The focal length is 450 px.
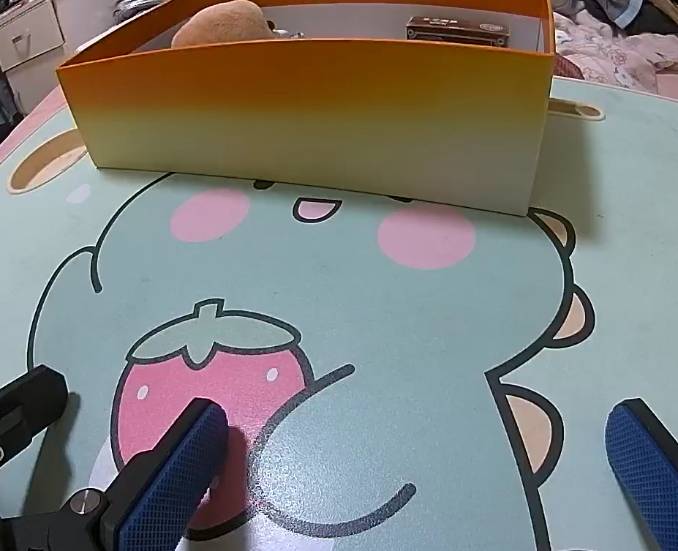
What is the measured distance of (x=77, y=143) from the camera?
0.27 metres

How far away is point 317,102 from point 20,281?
169mm

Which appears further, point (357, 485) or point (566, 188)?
point (566, 188)

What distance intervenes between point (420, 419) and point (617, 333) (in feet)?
0.24

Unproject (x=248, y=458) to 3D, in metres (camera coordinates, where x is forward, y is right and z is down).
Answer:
(0.115, -0.026, 0.050)

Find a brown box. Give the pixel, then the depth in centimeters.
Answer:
(458,31), 19.8 centimeters

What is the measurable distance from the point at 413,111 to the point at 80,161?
222 mm

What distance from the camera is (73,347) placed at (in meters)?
0.15

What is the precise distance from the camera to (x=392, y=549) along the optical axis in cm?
9.4

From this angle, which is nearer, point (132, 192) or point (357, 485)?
point (357, 485)

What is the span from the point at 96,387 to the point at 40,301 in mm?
67

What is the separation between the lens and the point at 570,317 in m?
0.13

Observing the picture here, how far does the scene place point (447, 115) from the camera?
14.0 centimetres

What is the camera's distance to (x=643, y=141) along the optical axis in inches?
7.62

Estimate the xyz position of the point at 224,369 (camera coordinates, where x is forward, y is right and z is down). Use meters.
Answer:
(0.135, -0.036, 0.029)

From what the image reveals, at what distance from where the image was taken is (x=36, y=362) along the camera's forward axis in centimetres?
14.9

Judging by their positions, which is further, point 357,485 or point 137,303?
point 137,303

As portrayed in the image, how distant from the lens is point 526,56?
113mm
